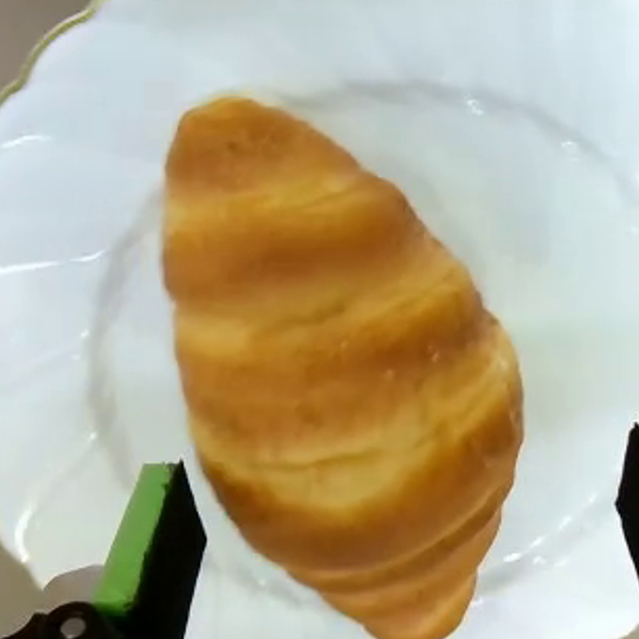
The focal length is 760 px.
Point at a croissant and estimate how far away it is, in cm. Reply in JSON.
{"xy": [351, 379], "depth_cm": 13.3}
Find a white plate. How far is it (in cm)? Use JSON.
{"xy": [592, 145], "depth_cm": 15.8}
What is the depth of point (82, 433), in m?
0.175
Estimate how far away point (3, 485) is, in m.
0.176
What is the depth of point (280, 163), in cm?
13.4
